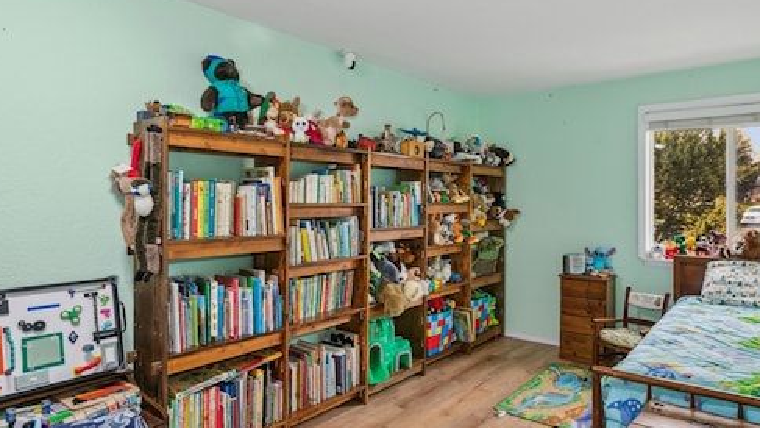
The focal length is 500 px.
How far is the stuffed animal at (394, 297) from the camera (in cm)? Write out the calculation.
Endpoints: (392, 282), (392, 317)
Actual span ≈ 25.2 cm
Span in the image = 317 − 282 = 35 px
Distance = focal length × actual span / span in the image = 500 × 25.2 / 35 = 360.0 cm
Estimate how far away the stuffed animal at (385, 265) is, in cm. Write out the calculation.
Endpoints: (370, 251), (398, 283)
Actual span ≈ 30.6 cm
Span in the image = √((398 − 370)² + (283 − 251)²) = 43 px
Distance = focal length × actual span / span in the image = 500 × 30.6 / 43 = 355.8 cm
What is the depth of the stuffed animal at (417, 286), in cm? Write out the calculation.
Endpoints: (414, 267), (414, 305)
Actual span ≈ 28.4 cm
Span in the image = 305 − 267 = 38 px
Distance = focal length × actual span / span in the image = 500 × 28.4 / 38 = 373.7 cm
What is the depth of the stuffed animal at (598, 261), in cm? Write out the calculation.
Endpoints: (584, 251), (617, 251)
Actual span ≈ 28.8 cm
Span in the image = 617 − 584 = 33 px
Distance = focal length × actual span / span in the image = 500 × 28.8 / 33 = 436.4 cm
